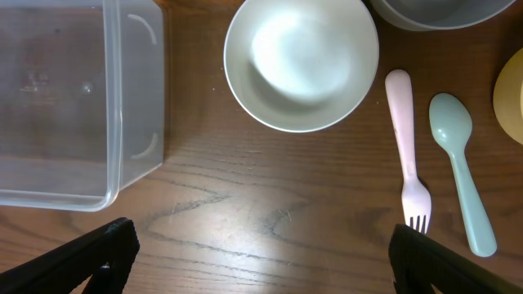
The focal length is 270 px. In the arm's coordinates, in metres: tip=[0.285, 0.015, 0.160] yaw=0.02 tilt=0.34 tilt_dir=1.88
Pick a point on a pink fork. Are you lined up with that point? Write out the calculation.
Pink fork: at (417, 204)
Spot straight below the gripper: (277, 163)
Error right in the picture ≈ 0.133 m
Error up in the picture ≈ -0.037 m
Picture right, in the arm's axes = (cos(yaw), sin(yaw)) = (cos(0.02), sin(0.02)) = (1.000, 0.020)
Picture up, in the arm's axes = (-sin(yaw), cos(yaw)) = (-0.020, 1.000)
Move = error right × picture right + error up × picture up = 0.133 × (1.000, 0.020) + (-0.037) × (-0.020, 1.000) = (0.134, -0.034) m
Target = tip + move = (0.285, 0.015) + (0.134, -0.034) = (0.419, -0.019) m
Length of the move = √(0.134² + (-0.034)²) = 0.138 m
Lined up (within 0.02 m)? 0.138 ≥ 0.02, so no
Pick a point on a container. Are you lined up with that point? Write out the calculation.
Container: at (82, 45)
Spot straight below the gripper: (277, 163)
Error right in the picture ≈ -0.200 m
Error up in the picture ≈ 0.119 m
Picture right, in the arm's axes = (cos(yaw), sin(yaw)) = (cos(0.02), sin(0.02)) = (1.000, 0.020)
Picture up, in the arm's axes = (-sin(yaw), cos(yaw)) = (-0.020, 1.000)
Move = error right × picture right + error up × picture up = -0.200 × (1.000, 0.020) + 0.119 × (-0.020, 1.000) = (-0.202, 0.115) m
Target = tip + move = (0.285, 0.015) + (-0.202, 0.115) = (0.083, 0.130) m
Length of the move = √((-0.202)² + 0.115²) = 0.232 m
Lined up (within 0.02 m)? 0.232 ≥ 0.02, so no
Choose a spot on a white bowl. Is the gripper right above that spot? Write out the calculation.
White bowl: at (302, 50)
Spot straight below the gripper: (277, 163)
Error right in the picture ≈ 0.023 m
Error up in the picture ≈ 0.108 m
Picture right, in the arm's axes = (cos(yaw), sin(yaw)) = (cos(0.02), sin(0.02)) = (1.000, 0.020)
Picture up, in the arm's axes = (-sin(yaw), cos(yaw)) = (-0.020, 1.000)
Move = error right × picture right + error up × picture up = 0.023 × (1.000, 0.020) + 0.108 × (-0.020, 1.000) = (0.021, 0.108) m
Target = tip + move = (0.285, 0.015) + (0.021, 0.108) = (0.306, 0.123) m
Length of the move = √(0.021² + 0.108²) = 0.110 m
Lined up (within 0.02 m)? 0.110 ≥ 0.02, so no
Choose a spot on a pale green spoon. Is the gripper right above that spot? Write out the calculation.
Pale green spoon: at (451, 121)
Spot straight below the gripper: (277, 163)
Error right in the picture ≈ 0.155 m
Error up in the picture ≈ 0.042 m
Picture right, in the arm's axes = (cos(yaw), sin(yaw)) = (cos(0.02), sin(0.02)) = (1.000, 0.020)
Picture up, in the arm's axes = (-sin(yaw), cos(yaw)) = (-0.020, 1.000)
Move = error right × picture right + error up × picture up = 0.155 × (1.000, 0.020) + 0.042 × (-0.020, 1.000) = (0.154, 0.045) m
Target = tip + move = (0.285, 0.015) + (0.154, 0.045) = (0.439, 0.060) m
Length of the move = √(0.154² + 0.045²) = 0.160 m
Lined up (within 0.02 m)? 0.160 ≥ 0.02, so no
